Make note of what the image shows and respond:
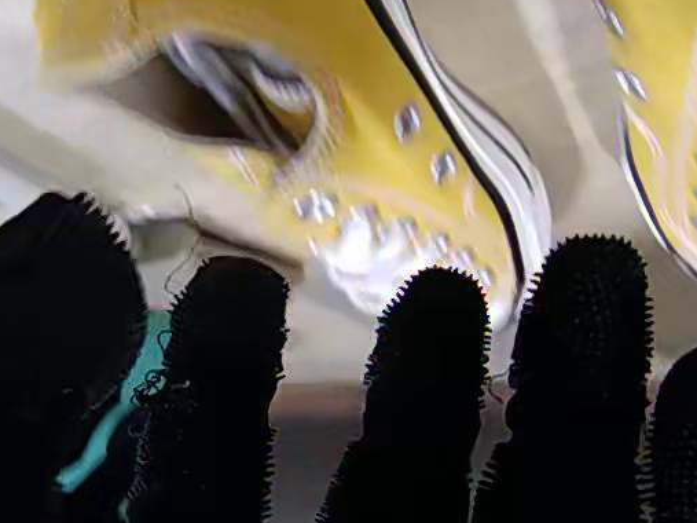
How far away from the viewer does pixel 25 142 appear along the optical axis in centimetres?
31.5

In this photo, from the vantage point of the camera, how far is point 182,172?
0.325m

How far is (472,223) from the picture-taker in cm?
22.9

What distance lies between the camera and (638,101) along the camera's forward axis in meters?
0.160

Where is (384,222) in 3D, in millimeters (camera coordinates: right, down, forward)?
(10, -10, 207)

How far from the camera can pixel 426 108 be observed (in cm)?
18.6

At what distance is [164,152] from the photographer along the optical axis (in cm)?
31.0

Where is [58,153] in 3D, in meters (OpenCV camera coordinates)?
(-0.125, -0.046, 0.321)

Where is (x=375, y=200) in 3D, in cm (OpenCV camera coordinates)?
(0.7, -1.6, 19.6)

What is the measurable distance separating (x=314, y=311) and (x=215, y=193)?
21.7cm

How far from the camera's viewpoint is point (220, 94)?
0.162 m

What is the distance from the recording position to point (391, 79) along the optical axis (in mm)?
169

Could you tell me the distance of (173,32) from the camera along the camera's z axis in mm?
122
